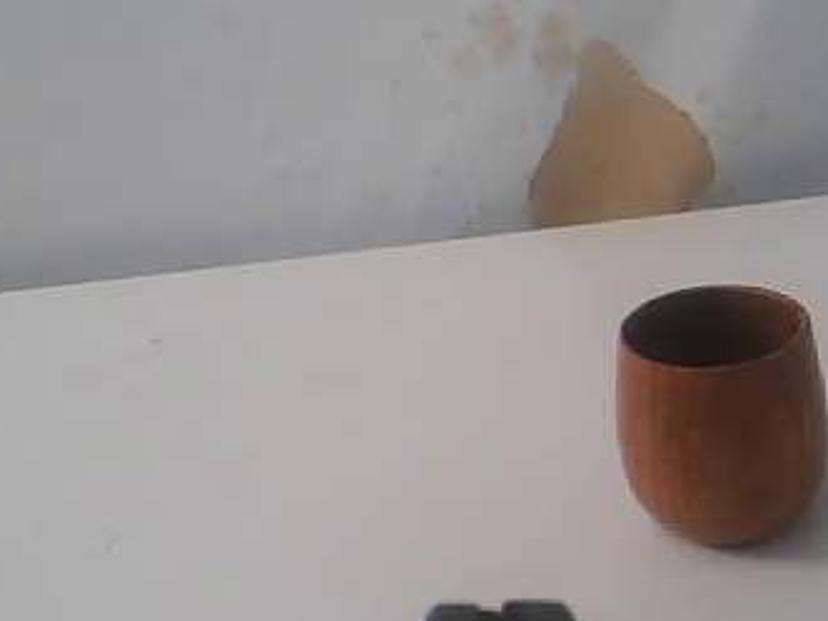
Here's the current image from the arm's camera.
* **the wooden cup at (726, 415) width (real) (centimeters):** 7.1
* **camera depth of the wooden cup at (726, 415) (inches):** 15.8
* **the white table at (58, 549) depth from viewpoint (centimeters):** 50.8
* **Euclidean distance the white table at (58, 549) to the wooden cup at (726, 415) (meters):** 0.283
